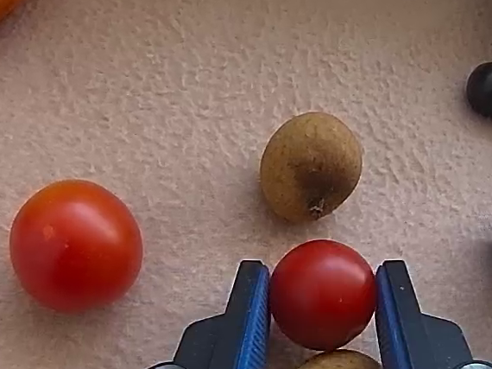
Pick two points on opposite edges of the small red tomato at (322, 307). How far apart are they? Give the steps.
True span ≈ 2.6 cm
Edges: (322, 239), (322, 351)
Span in the image = 351 − 239 = 112 px
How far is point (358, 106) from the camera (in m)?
0.183
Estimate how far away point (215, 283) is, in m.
0.129
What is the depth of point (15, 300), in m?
0.106
